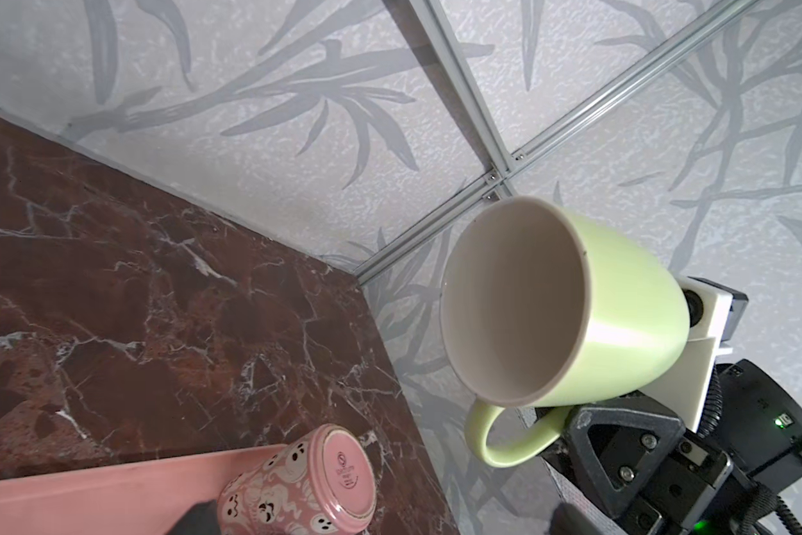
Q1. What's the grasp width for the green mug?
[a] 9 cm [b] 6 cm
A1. a

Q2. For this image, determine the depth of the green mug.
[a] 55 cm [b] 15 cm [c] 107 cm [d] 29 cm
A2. b

